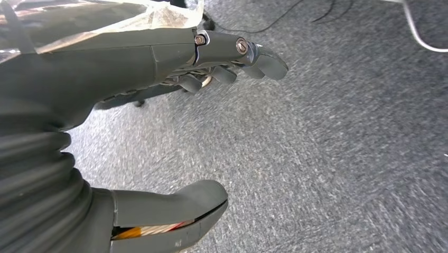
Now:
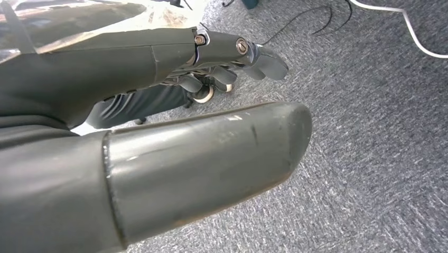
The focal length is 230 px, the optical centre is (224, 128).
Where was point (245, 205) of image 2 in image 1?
[237, 189]
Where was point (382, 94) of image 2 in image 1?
[377, 85]
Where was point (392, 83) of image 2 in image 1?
[388, 75]
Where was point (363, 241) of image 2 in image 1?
[346, 225]
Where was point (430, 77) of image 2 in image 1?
[425, 71]
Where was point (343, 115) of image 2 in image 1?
[337, 105]
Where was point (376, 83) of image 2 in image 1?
[372, 75]
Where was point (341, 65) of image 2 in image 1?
[339, 55]
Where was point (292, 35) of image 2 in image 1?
[293, 22]
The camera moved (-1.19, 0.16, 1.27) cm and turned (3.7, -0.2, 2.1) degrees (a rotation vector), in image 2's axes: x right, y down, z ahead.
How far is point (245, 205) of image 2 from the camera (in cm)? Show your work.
Same point in image 1: (237, 189)
Lens distortion: small
Without the rotation = (237, 189) rotated by (-3.7, 0.2, -2.1) degrees = (241, 205)
Shift in x = 241 − 245 = -4 px, too small to triangulate
Depth by eye ≈ 69.0 cm
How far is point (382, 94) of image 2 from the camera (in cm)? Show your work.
Same point in image 1: (377, 85)
Lens distortion: small
Without the rotation = (377, 85) rotated by (-3.7, 0.2, -2.1) degrees = (375, 95)
Shift in x = 375 − 382 = -7 px, too small to triangulate
Depth by eye ≈ 61.5 cm
